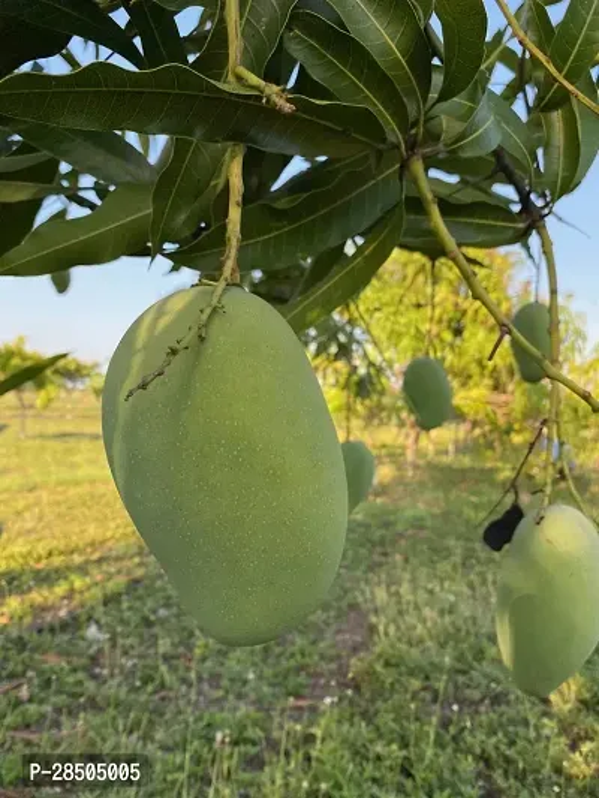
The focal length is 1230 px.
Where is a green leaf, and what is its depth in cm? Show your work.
Location: (303, 222)
Edges: (183, 264), (399, 183)
Apparent span = sqrt((399 - 183)^2 + (264 - 183)^2) = 231 px
Physical span: about 12.3 cm
Depth = focal length * physical span / apparent span = 1230 * 12.3 / 231 = 65.5 cm
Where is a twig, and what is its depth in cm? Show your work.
Location: (554, 363)
Edges: (539, 521), (545, 225)
Apparent span = sqrt((545 - 539)^2 + (521 - 225)^2) = 296 px
Physical span: about 16.2 cm
Depth = focal length * physical span / apparent span = 1230 * 16.2 / 296 = 67.3 cm
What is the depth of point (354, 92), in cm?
57.9
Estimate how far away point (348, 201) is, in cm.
65.6
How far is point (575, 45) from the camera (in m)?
0.615
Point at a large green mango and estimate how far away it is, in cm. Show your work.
Location: (228, 464)
Edges: (183, 291), (273, 638)
Apparent span = sqrt((273 - 183)^2 + (638 - 291)^2) = 358 px
Physical span: about 14.6 cm
Depth = focal length * physical span / apparent span = 1230 * 14.6 / 358 = 50.2 cm
